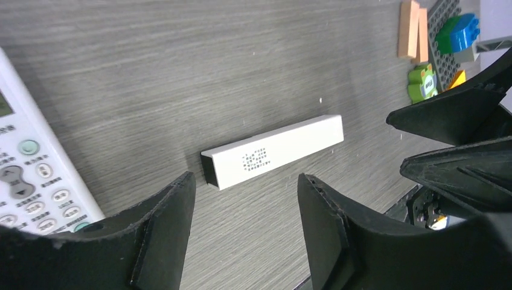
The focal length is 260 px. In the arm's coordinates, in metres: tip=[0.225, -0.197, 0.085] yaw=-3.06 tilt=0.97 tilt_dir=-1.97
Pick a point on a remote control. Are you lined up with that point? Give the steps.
Remote control: at (48, 205)
Spot straight below the gripper: (206, 166)
Error right in the image ≈ -0.095 m
Error up in the image ≈ -0.014 m
Image right, in the arm's axes = (cos(yaw), sin(yaw)) = (cos(-3.06), sin(-3.06)) = (-0.997, -0.082)
Image up, in the arm's axes = (-sin(yaw), cos(yaw)) = (0.082, -0.997)
Move = error right · image right + error up · image up = -0.095 · (-0.997, -0.082) + (-0.014) · (0.082, -0.997) = (0.094, 0.022) m
Goal = tip + move = (0.225, -0.197) + (0.094, 0.022) = (0.319, -0.175) m
Distance to move = √(0.094² + 0.022²) = 0.097 m
Lined up (within 0.02 m)? 0.097 ≥ 0.02, so no
